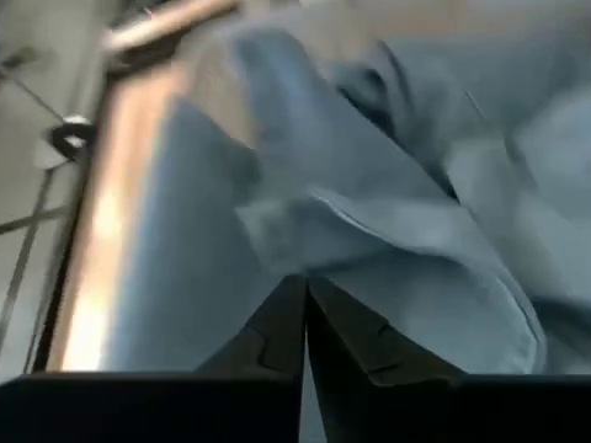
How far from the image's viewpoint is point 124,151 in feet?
2.022

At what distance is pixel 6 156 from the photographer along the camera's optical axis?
2509 millimetres

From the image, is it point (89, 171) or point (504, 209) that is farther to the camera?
point (89, 171)

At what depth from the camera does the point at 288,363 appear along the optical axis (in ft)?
0.197

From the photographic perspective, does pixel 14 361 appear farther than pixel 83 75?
No

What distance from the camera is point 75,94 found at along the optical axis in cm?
262.3

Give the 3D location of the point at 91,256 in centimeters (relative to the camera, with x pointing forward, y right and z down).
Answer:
(52.1, -27.6, 4.8)

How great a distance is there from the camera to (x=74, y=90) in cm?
265.9

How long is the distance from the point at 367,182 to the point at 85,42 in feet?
11.438

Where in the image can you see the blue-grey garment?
(431, 246)

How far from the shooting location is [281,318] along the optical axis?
0.076m

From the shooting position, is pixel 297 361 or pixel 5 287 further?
pixel 5 287

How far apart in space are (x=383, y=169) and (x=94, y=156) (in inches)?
22.28

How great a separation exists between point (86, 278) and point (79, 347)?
0.093 meters

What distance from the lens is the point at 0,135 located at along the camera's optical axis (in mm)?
2682

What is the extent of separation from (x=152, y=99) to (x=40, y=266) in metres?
1.636

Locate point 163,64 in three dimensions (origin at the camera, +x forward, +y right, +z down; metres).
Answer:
(0.711, -0.241, -0.285)

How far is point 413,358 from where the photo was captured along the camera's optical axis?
0.063m
